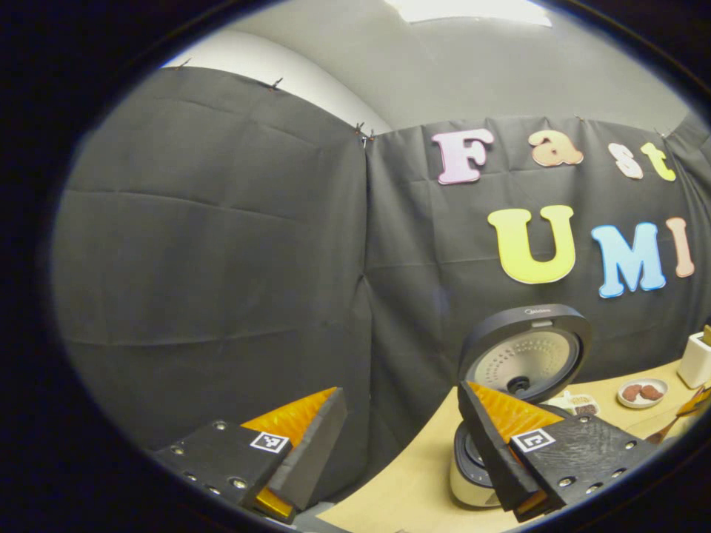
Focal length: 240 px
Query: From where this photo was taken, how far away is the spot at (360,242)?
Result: 105.3 cm
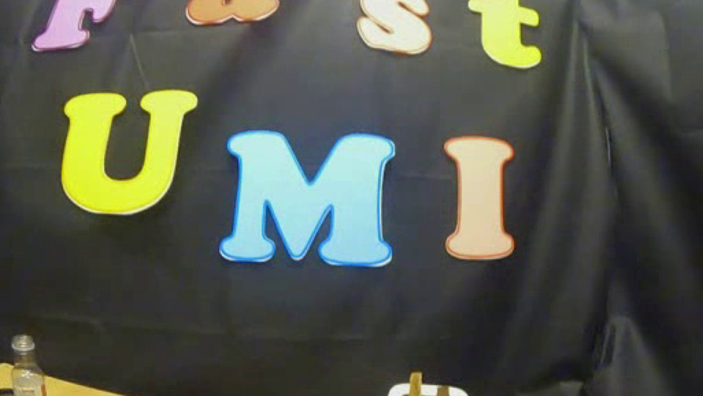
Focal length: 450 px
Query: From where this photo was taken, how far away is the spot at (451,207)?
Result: 100.0 cm
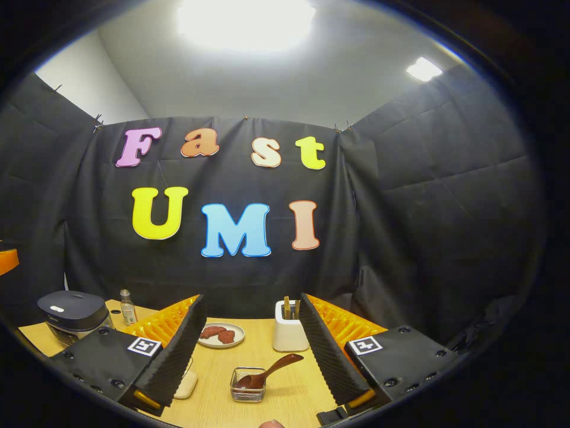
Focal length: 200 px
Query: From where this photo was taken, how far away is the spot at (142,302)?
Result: 73.4 cm
